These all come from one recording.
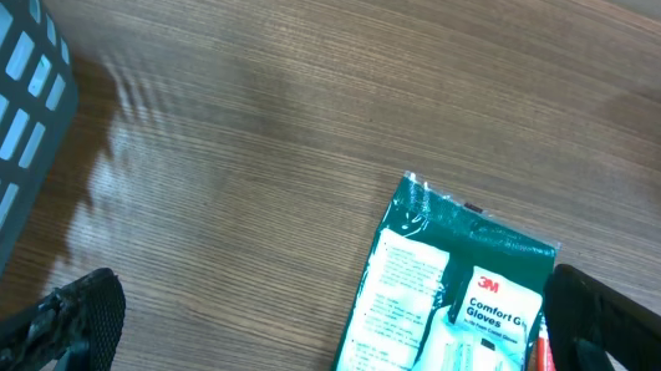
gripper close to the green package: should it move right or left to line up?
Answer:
right
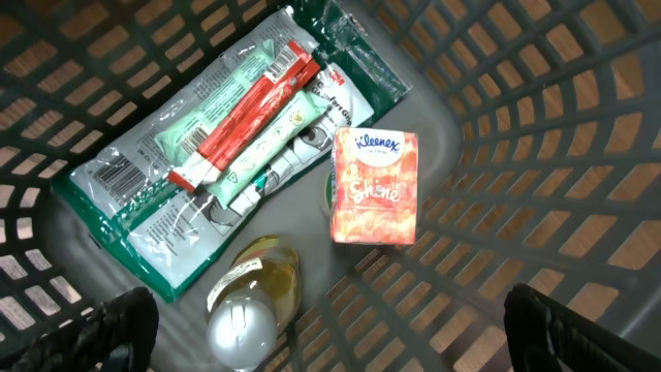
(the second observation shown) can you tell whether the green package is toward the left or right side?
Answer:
left
